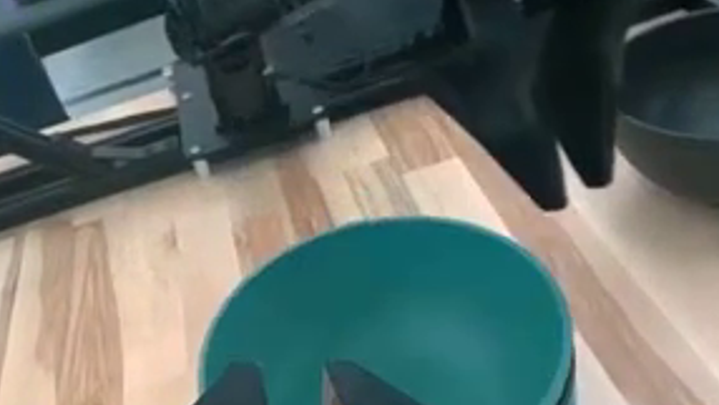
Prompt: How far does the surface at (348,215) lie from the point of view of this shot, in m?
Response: 0.598 m or so.

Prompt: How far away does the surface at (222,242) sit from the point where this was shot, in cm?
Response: About 60.1 cm.

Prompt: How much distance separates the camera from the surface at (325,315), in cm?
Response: Roughly 38.4 cm from the viewpoint.

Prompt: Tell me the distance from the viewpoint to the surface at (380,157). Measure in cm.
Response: That's 65.0 cm.

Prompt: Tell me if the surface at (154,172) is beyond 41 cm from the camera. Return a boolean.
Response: true

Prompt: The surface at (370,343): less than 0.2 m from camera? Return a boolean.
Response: false

